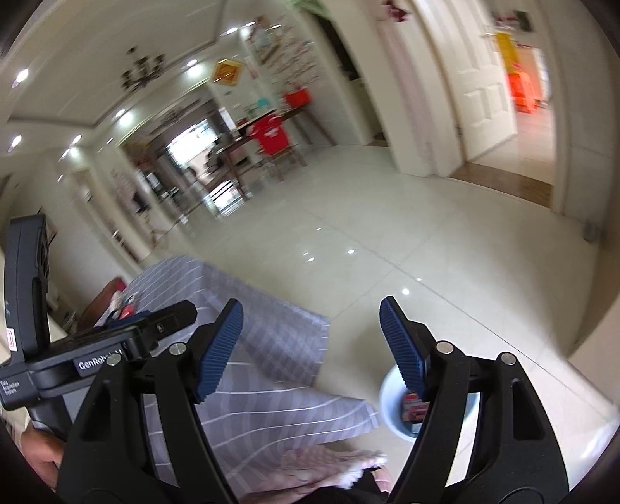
- How far into the scene is the point at (416, 75), counting from the camera? Use a full sentence.
- From the viewpoint of this photo, the point at (416, 75) is 3.4 feet away.
- What's the distance to the point at (428, 125) from the camera position? Use a full sentence.
- In this image, the depth of the point at (428, 125) is roughly 4.0 feet.
- Let me know the depth of the point at (299, 417). Use a full sentence.
- The point at (299, 417) sits 0.9 feet from the camera.
- Estimate the camera's range to the point at (255, 50). Use a full sentence.
- Along the camera's viewing axis, the point at (255, 50) is 9.5 feet out.
- Say the depth of the point at (411, 111). Use a full sentence.
- Relative to the camera, the point at (411, 111) sits at a depth of 4.0 feet.
- In this picture, how far from the camera is the point at (324, 92)? Use a full sentence.
- Relative to the camera, the point at (324, 92) sits at a depth of 8.0 feet.
- Distance of the point at (150, 106) relative to the point at (411, 111)? Use a full sentence.
- The distance of the point at (411, 111) from the point at (150, 106) is about 14.2 feet.
